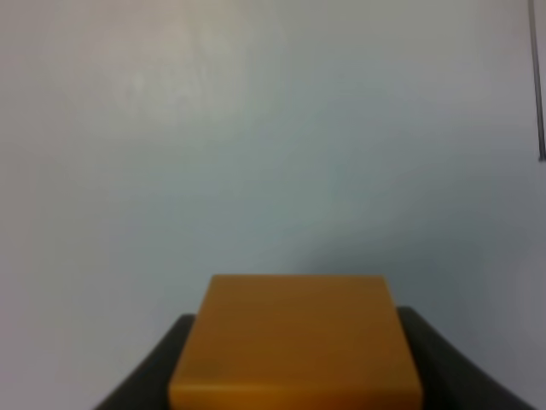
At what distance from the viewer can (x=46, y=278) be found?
23.0 cm

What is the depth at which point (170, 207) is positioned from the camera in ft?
0.72

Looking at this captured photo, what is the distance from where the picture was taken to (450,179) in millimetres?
215

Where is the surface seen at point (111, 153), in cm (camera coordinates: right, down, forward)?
(-6.8, -2.4, 22.1)

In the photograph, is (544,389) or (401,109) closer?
(544,389)

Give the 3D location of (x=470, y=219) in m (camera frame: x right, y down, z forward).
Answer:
(0.083, 0.004, 0.217)

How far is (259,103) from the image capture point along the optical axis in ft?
0.70

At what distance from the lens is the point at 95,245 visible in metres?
0.23

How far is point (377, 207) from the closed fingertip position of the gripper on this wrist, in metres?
0.11

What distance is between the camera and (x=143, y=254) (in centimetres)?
22.6

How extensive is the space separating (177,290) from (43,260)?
61mm

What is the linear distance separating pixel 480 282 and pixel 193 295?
124 mm

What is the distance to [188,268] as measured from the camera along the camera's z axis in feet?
0.74

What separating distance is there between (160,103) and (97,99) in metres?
0.03

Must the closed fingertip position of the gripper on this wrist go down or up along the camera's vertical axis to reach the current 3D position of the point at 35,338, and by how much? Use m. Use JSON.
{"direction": "down", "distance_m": 0.028}

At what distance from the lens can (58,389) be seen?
0.09 meters

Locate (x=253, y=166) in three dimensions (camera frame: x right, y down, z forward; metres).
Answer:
(-0.007, -0.018, 0.216)

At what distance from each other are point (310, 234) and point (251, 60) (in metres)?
0.08

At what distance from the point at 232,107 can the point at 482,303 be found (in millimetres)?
135

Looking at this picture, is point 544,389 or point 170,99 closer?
point 544,389

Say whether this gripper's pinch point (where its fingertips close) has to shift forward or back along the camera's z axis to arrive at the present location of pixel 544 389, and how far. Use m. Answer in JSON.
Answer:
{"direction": "back", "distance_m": 0.028}

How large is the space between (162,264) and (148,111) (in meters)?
0.07

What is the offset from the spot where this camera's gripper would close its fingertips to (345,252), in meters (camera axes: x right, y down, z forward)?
(0.027, -0.012, 0.101)

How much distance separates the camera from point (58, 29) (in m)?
0.21
